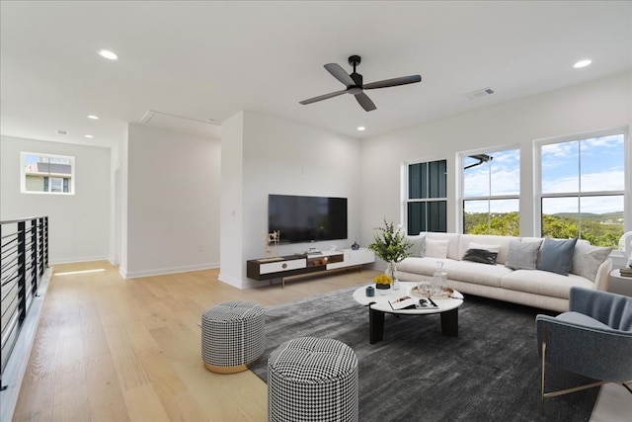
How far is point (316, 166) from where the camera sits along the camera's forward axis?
6.02 metres

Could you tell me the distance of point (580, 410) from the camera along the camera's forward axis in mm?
1835

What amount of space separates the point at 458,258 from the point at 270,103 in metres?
3.90

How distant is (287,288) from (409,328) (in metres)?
2.28

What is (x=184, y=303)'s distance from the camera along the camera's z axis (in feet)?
13.1

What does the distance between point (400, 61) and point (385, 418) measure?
3.37 meters

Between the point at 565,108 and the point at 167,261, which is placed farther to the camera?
the point at 167,261

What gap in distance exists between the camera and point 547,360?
1.92 metres

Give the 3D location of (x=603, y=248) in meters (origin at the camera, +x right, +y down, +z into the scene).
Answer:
(3.26, 0.42, 3.39)

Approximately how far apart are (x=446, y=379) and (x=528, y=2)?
3.03 metres

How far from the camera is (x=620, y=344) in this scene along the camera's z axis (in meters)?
1.66

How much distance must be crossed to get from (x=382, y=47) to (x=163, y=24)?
210cm

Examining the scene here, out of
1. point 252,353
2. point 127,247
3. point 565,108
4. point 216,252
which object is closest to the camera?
point 252,353

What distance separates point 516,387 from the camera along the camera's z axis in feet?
6.82

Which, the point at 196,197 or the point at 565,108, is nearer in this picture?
the point at 565,108

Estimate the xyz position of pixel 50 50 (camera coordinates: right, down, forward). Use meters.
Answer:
(-2.76, -1.67, 3.12)

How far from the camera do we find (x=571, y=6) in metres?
2.47

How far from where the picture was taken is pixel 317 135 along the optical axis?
238 inches

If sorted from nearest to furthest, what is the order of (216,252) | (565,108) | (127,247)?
(565,108) → (127,247) → (216,252)

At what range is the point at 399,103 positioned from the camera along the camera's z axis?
4668 millimetres

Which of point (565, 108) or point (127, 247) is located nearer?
point (565, 108)

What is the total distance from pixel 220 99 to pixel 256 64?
50.0 inches

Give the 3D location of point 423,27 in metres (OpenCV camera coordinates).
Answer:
(0.99, -1.69, 2.75)
